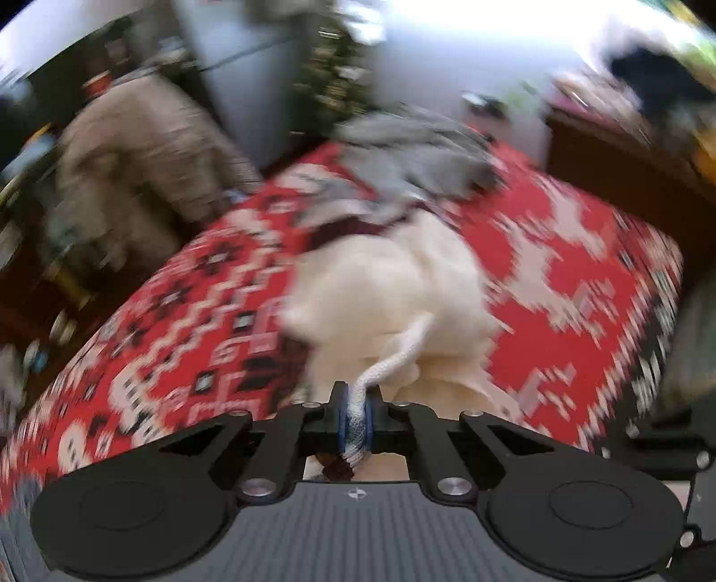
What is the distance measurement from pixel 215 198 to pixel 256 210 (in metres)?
0.70

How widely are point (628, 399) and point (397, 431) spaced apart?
0.793 feet

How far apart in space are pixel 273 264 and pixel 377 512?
346 millimetres

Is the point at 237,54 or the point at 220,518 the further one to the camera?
the point at 237,54

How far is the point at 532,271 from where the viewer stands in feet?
0.97

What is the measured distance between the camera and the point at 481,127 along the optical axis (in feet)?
3.37

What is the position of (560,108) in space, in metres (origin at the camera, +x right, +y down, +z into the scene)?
(0.441, -0.444, 0.524)

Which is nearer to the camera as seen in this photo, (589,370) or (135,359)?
(589,370)

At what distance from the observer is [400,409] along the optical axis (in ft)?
0.33

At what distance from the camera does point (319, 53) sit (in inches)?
42.77

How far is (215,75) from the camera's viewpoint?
1.06 metres

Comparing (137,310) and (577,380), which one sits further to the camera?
(137,310)

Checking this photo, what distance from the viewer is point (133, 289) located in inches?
48.27

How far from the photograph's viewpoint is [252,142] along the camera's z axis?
138.7 cm

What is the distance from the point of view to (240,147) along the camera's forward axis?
4.480 ft

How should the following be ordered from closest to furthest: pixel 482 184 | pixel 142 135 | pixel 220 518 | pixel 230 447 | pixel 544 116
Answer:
pixel 220 518, pixel 230 447, pixel 482 184, pixel 544 116, pixel 142 135

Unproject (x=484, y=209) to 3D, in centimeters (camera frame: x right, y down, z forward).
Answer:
(14.8, -11.9, 35.6)

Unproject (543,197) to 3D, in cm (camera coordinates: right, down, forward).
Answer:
(23.3, -14.4, 35.3)

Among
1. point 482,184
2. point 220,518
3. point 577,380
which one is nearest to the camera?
point 220,518

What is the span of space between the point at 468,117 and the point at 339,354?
1199 millimetres

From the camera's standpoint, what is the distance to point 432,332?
7.73 inches

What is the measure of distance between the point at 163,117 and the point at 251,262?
67.8cm

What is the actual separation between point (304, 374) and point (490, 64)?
1.14 metres
